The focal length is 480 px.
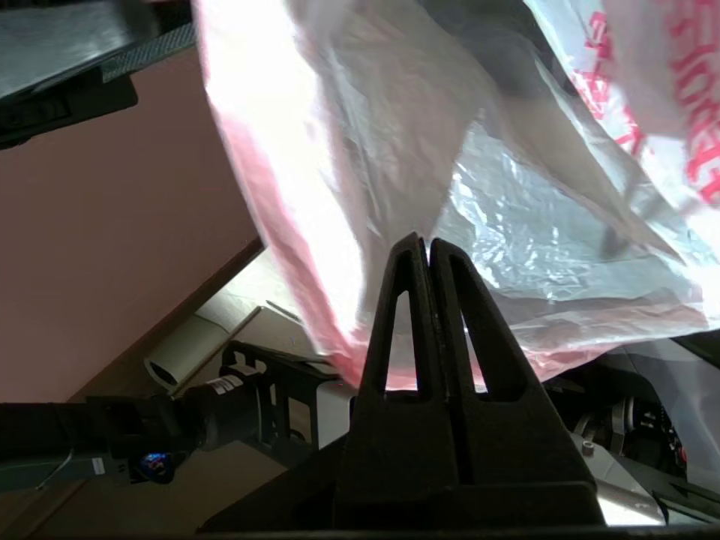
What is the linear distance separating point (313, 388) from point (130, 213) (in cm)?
37.9

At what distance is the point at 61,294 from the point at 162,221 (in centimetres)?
16.9

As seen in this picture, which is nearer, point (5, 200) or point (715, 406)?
point (715, 406)

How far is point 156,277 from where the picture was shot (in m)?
0.760

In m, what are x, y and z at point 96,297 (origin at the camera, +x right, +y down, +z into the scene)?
(-0.372, 0.039, 0.705)

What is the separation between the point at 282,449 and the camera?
671 millimetres

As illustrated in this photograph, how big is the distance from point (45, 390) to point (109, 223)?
9.42 inches

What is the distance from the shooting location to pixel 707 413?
1.500ft

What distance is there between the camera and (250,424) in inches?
25.73

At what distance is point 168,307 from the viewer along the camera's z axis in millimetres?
772

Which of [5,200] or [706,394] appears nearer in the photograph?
[706,394]

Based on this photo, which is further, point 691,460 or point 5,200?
point 5,200

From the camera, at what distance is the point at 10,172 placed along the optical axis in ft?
2.044

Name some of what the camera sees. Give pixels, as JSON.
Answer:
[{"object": "bag", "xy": [549, 225]}]

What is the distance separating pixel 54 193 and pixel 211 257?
0.237 metres

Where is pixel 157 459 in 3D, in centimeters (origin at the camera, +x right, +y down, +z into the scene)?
(-22.3, 20.9, 54.4)

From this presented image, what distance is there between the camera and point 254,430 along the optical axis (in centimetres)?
66.1

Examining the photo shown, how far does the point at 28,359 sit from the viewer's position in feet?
2.141
